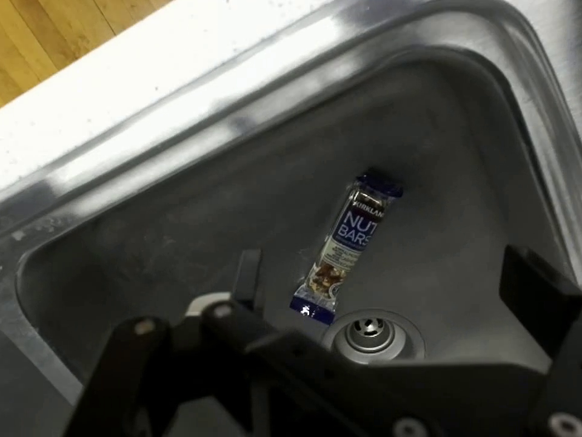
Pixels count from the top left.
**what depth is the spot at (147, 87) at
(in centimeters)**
24 cm.

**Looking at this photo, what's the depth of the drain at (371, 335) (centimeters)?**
Around 46 cm.

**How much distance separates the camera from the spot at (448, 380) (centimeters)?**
Roughly 9 cm from the viewpoint.

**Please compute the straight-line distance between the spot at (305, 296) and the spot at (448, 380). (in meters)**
~0.35 m

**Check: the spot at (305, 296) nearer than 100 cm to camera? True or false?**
True

